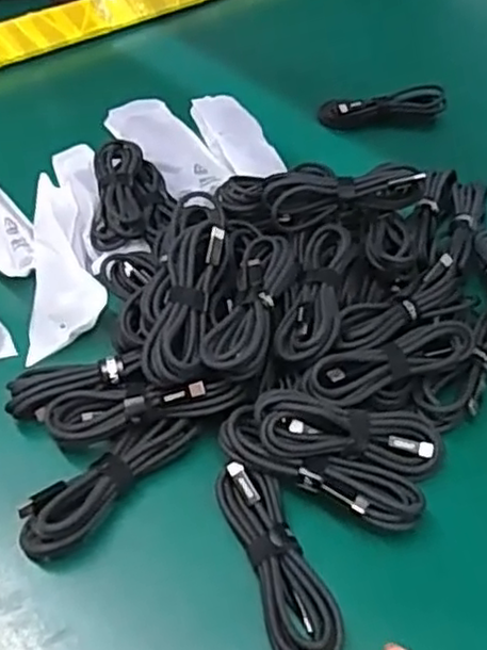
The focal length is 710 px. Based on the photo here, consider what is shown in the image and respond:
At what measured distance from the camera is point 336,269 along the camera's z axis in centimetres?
45.7

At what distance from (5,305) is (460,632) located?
0.354 m

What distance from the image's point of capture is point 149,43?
0.779 meters

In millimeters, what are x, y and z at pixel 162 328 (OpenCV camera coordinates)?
(-45, 1, 415)

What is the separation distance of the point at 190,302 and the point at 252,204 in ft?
0.357

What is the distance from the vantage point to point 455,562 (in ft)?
1.281

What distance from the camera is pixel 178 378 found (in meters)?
0.414

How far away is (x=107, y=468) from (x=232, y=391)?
79 mm

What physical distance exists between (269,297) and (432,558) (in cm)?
17.2

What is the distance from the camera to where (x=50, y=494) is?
0.398 meters

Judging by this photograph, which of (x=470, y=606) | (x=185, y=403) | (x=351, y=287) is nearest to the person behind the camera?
(x=470, y=606)

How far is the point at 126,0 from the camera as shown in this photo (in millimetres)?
766

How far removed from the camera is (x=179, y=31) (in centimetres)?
79.8

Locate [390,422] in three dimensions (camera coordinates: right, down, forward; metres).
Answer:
(0.084, 0.055, 0.411)

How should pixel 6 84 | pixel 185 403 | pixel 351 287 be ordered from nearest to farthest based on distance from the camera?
pixel 185 403, pixel 351 287, pixel 6 84

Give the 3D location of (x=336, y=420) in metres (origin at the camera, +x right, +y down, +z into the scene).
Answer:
(0.052, 0.052, 0.401)

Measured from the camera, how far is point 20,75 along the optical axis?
2.405 feet

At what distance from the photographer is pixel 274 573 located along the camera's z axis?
14.62 inches

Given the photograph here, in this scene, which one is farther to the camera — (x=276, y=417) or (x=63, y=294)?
(x=63, y=294)

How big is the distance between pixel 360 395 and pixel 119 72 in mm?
496

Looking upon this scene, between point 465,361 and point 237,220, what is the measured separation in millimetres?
184

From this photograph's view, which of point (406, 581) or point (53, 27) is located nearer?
point (406, 581)
